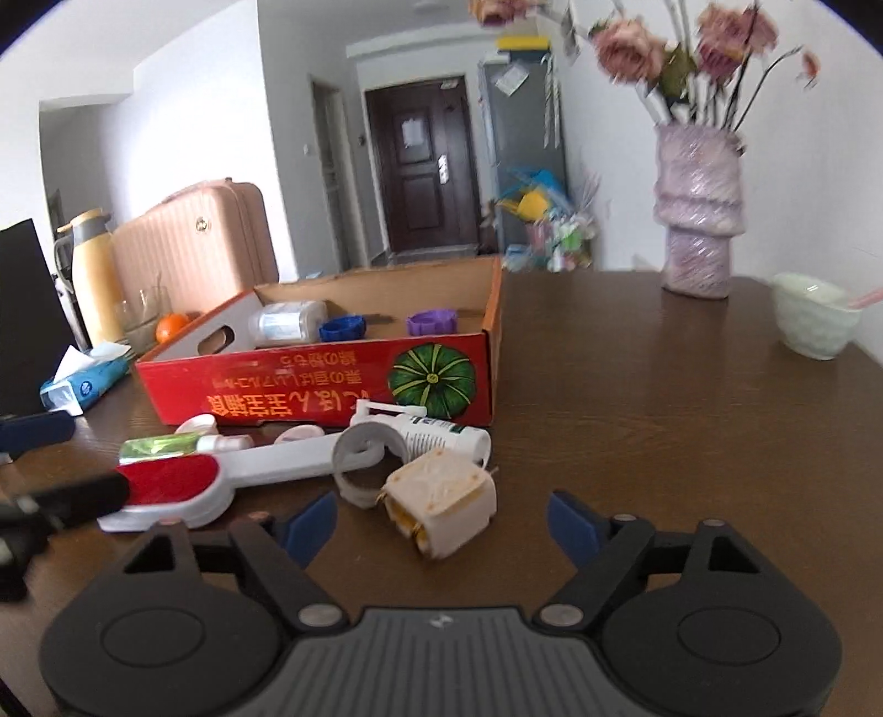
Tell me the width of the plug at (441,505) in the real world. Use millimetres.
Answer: Best guess: 54 mm.
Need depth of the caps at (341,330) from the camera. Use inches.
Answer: That's 17.3 in.
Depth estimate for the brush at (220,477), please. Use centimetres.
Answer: I'd say 23.0 cm.
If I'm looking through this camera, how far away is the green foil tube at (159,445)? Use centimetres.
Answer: The depth is 26.3 cm.
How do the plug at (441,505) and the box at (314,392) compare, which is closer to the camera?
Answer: The plug is closer.
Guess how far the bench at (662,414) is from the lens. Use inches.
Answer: Around 10.6 in.
